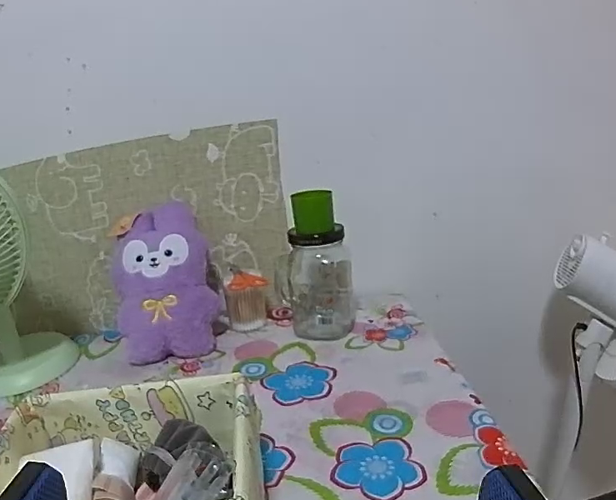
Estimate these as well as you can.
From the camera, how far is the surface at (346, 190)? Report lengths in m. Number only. 0.762
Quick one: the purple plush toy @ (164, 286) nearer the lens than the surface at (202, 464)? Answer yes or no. No
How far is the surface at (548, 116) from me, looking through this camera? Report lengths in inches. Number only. 30.3
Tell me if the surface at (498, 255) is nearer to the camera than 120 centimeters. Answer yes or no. Yes
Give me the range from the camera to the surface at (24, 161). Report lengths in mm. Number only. 684
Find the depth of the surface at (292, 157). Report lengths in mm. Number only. 740
